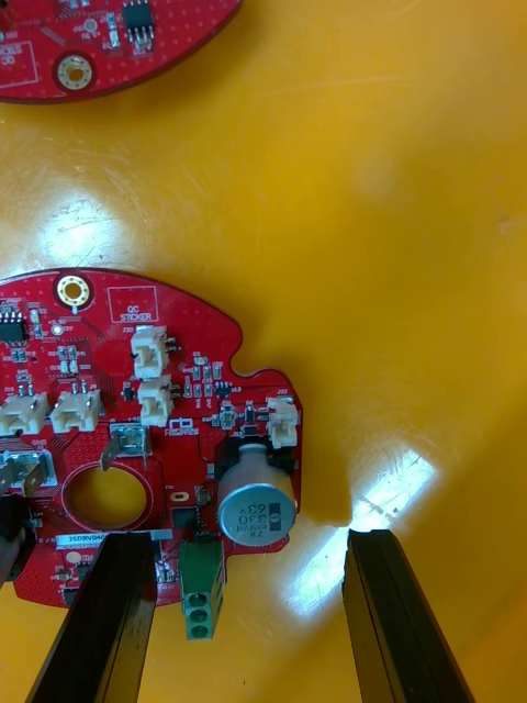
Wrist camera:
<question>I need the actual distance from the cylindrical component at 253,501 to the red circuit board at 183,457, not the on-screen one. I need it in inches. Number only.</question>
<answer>0.9</answer>
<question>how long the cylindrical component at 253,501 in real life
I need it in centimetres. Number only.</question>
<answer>2.0</answer>
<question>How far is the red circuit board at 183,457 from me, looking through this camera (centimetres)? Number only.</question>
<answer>9.9</answer>
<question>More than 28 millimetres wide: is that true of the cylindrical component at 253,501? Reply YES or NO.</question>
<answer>NO</answer>
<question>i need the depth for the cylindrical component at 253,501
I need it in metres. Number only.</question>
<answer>0.084</answer>
